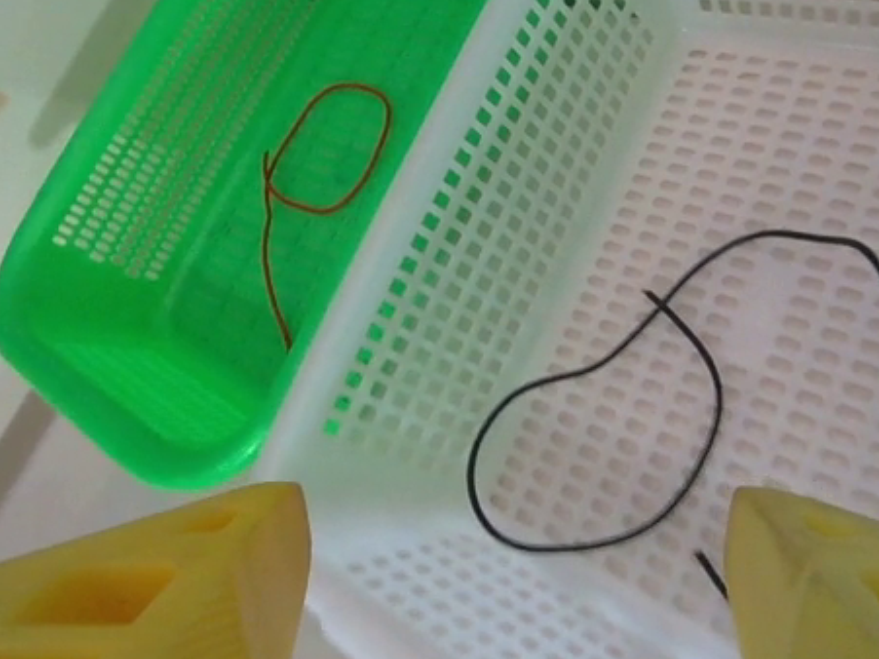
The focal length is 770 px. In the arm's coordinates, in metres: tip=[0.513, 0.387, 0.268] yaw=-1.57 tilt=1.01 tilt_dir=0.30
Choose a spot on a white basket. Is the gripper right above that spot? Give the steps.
White basket: pixel (842, 22)
Where the gripper would land: (785, 600)
Error right in the image ≈ 0.066 m
Error up in the image ≈ 0.242 m
Image right, in the arm's axes = (cos(yaw), sin(yaw)) = (cos(-1.57), sin(-1.57)) = (0.001, -1.000)
Image up, in the arm's axes = (-sin(yaw), cos(yaw)) = (1.000, 0.001)
Move = error right · image right + error up · image up = 0.066 · (0.001, -1.000) + 0.242 · (1.000, 0.001) = (0.242, -0.066) m
Goal = tip + move = (0.513, 0.387) + (0.242, -0.066) = (0.755, 0.321) m
Distance to move = √(0.242² + (-0.066)²) = 0.251 m
Lined up (within 0.02 m)? 0.251 ≥ 0.02, so no
